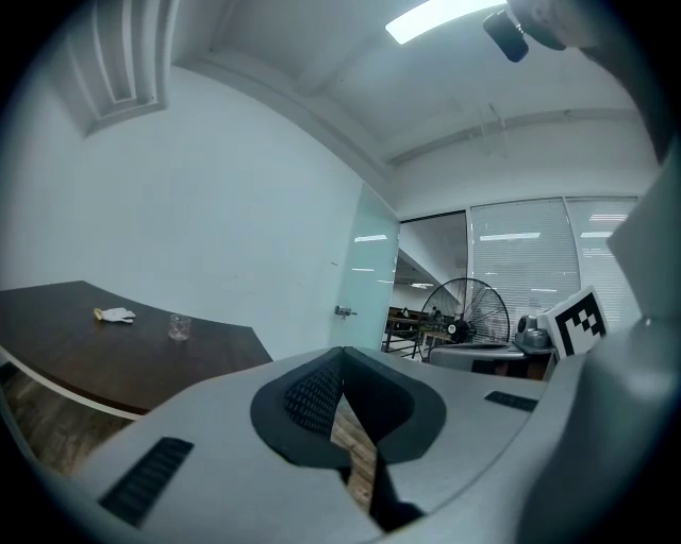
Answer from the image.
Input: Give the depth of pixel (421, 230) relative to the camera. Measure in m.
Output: Close to 2.306 m.
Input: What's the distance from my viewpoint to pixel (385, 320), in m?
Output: Estimated at 2.159 m.
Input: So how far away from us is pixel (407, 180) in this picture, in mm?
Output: It's about 2442 mm away.
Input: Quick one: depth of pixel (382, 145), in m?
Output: Approximately 2.303 m.
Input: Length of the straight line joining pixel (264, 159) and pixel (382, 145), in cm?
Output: Roughly 218.2 cm in a straight line.
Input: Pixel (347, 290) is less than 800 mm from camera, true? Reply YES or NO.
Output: NO.
